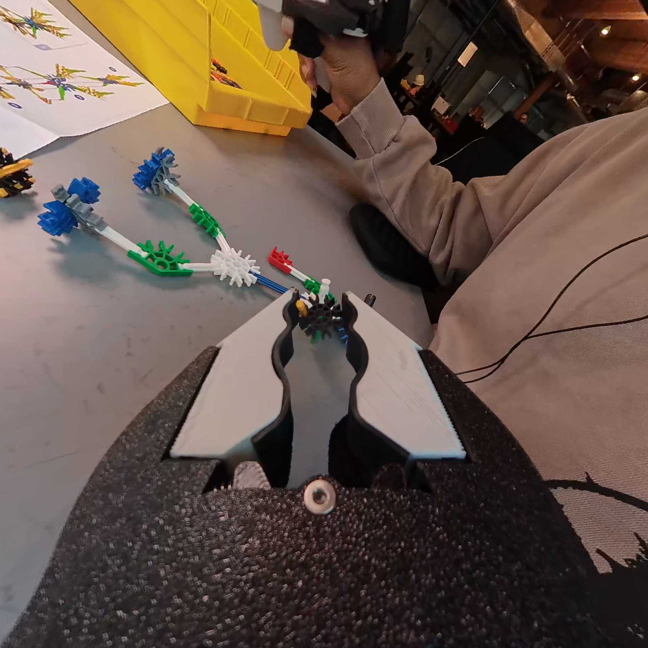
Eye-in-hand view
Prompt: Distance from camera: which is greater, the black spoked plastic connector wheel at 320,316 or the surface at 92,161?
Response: surface at 92,161

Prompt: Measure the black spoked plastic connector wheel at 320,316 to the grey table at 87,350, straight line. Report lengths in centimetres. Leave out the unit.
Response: 12.0

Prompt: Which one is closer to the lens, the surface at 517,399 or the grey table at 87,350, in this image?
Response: grey table at 87,350

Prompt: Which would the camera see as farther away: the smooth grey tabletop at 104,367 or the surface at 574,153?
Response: surface at 574,153

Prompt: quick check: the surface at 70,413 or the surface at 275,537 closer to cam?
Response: surface at 275,537

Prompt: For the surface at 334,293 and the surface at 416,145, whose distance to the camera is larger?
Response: surface at 416,145

